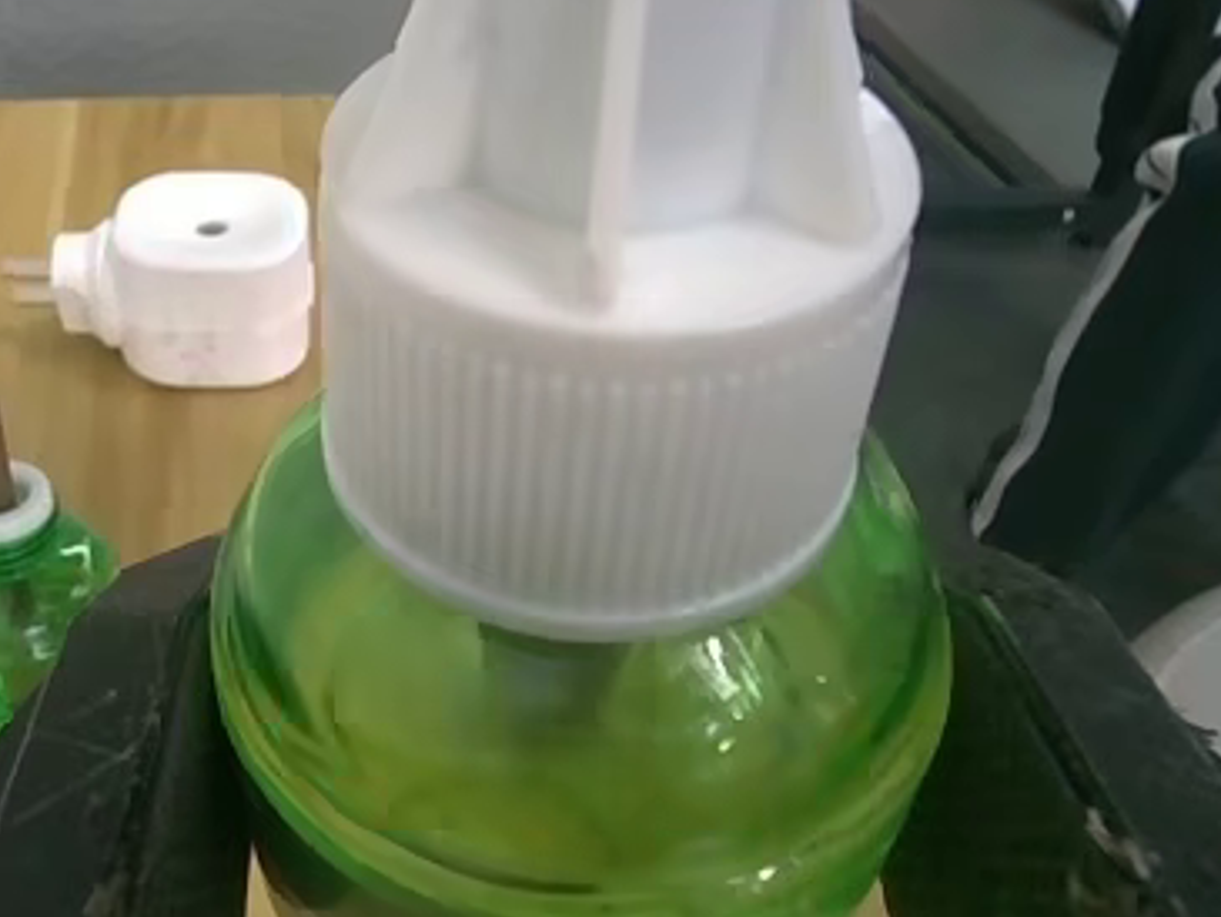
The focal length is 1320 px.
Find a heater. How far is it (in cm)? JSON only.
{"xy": [199, 272], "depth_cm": 33.5}
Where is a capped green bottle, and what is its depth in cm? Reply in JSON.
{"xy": [577, 657], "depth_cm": 6.2}
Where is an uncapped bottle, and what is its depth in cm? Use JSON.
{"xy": [5, 604], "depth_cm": 25.0}
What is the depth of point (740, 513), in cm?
5.9
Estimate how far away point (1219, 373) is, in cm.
92.3
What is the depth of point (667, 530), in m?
0.058
